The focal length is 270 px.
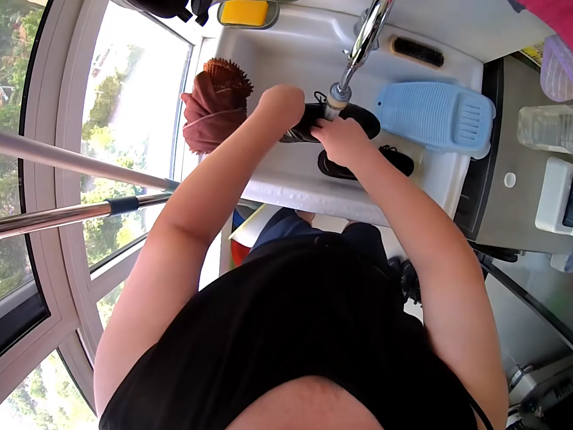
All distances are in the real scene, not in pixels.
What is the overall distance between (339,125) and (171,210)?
351 mm

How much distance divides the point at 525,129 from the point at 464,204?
0.30 m

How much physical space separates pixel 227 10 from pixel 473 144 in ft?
2.25

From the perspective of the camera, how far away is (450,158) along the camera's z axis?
600mm

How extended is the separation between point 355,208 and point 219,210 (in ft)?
1.21

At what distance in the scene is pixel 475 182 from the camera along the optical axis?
0.62m

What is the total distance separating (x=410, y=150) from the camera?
747mm

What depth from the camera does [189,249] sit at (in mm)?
364

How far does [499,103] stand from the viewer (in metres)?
0.49

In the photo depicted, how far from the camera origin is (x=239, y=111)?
0.63 m

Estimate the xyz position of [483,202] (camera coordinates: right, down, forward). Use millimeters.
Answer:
(529, -23, 577)

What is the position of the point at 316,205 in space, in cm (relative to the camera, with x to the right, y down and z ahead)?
(7.1, -2.2, 63.8)

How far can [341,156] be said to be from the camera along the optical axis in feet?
1.59

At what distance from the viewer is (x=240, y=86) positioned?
59.0 cm

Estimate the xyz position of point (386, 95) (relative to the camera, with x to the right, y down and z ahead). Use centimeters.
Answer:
(28.7, -34.2, 67.4)

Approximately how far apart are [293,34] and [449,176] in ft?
1.74

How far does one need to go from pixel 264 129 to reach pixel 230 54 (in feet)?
1.03

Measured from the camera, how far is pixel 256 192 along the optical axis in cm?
64.6
